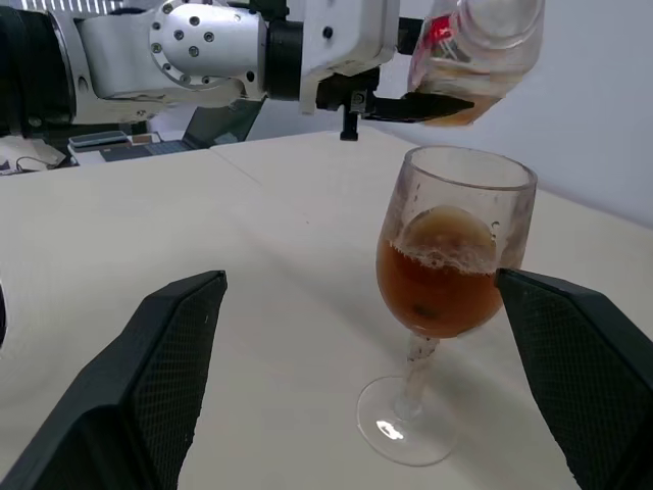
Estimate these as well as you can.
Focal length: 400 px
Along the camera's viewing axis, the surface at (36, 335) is 33 cm out.
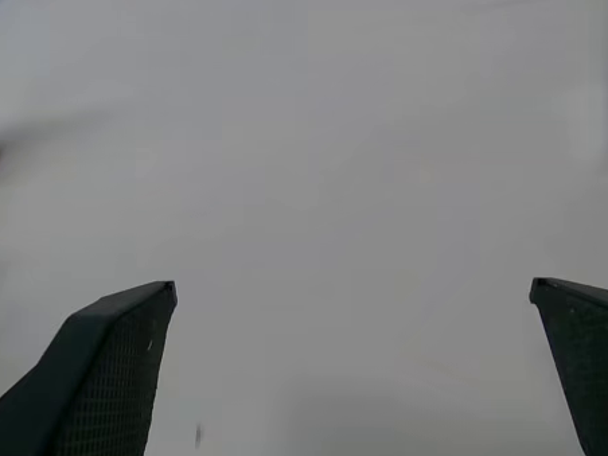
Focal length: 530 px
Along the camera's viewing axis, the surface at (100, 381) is 7 cm out.
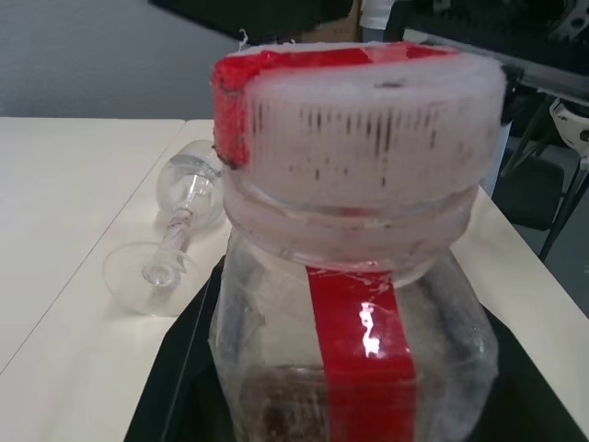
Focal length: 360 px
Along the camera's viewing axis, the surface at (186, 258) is 32 cm out.
